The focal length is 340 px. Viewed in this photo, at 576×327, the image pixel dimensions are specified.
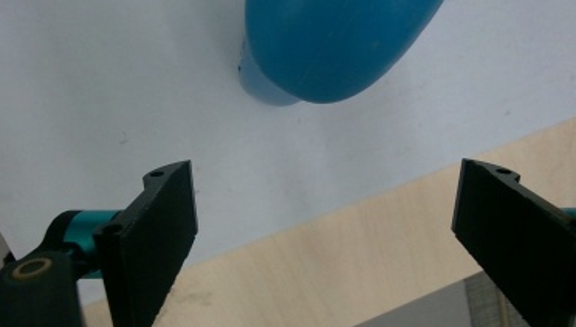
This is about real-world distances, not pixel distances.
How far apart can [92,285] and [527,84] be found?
38.8 cm

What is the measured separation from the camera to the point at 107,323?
0.263 m

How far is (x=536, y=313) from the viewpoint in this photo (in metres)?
0.072

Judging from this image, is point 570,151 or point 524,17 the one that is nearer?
point 524,17

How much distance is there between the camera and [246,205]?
0.862ft

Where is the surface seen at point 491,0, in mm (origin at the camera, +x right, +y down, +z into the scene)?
(162, -129, 263)

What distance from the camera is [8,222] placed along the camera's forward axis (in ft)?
0.772

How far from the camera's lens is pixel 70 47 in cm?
22.0

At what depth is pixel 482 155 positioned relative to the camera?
0.956ft

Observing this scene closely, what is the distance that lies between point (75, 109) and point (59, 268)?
0.208 meters

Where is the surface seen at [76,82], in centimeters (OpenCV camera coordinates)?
(-14.2, -5.4, 22.5)

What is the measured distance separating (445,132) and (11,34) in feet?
1.051

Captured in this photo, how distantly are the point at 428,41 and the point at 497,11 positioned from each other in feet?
0.212

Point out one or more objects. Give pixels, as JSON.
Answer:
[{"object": "bottle", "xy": [341, 34]}]

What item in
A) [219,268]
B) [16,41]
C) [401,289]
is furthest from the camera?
[401,289]

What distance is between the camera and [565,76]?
29.0 centimetres

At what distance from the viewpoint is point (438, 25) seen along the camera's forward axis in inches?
10.23

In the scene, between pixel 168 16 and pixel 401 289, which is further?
pixel 401 289
